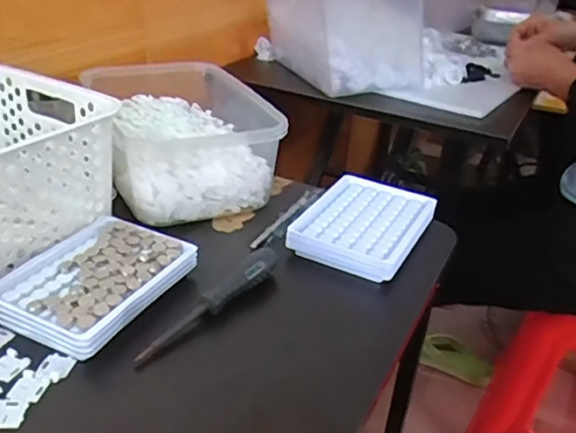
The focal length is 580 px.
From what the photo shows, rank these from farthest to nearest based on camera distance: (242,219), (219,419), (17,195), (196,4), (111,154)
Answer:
(196,4), (242,219), (111,154), (17,195), (219,419)

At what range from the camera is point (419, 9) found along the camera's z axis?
0.823 m

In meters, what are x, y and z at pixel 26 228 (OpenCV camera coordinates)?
(-0.204, 0.009, 0.449)

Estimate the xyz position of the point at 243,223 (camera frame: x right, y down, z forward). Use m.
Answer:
(-0.042, 0.007, 0.554)

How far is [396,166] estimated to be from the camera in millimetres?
968

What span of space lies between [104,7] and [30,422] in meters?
0.578

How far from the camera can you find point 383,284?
47.4cm

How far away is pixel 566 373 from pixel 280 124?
125.4 centimetres

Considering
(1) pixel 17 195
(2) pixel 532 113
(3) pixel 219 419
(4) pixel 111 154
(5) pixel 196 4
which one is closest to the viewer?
(3) pixel 219 419

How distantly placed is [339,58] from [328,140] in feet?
0.554

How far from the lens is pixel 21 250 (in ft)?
1.479

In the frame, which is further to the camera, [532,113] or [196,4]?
[532,113]

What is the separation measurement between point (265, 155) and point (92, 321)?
258mm

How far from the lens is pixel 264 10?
1023 mm

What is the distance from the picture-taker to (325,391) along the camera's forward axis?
0.378 metres

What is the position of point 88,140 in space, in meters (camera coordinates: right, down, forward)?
(-0.162, -0.062, 0.467)

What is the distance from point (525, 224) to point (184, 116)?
59.1 centimetres

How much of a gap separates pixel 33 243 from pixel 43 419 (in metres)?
0.162

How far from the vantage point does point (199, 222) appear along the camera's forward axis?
542 millimetres

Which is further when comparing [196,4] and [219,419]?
[196,4]

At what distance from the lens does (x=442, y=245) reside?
0.550 m

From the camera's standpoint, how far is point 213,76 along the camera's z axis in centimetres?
68.9

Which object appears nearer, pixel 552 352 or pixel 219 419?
pixel 219 419
